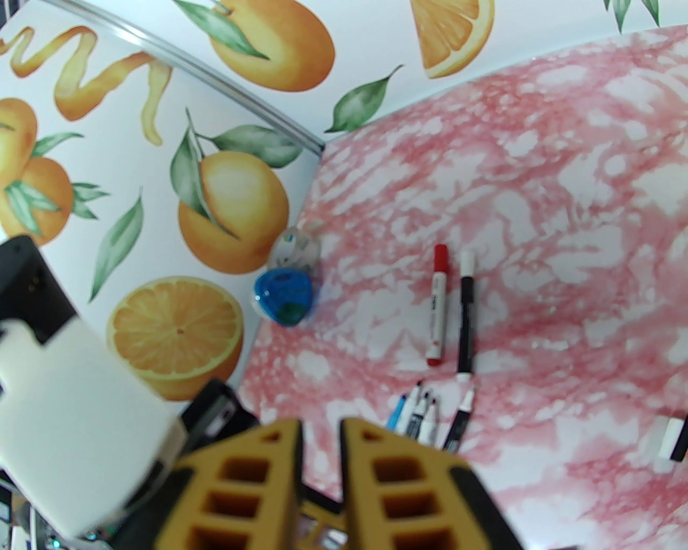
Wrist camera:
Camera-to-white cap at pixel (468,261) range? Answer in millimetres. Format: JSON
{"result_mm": 372}

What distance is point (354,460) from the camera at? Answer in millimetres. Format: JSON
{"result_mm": 66}

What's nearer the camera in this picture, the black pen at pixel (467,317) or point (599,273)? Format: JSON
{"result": "point (599,273)"}

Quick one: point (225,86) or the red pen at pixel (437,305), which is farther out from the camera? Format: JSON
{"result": "point (225,86)"}

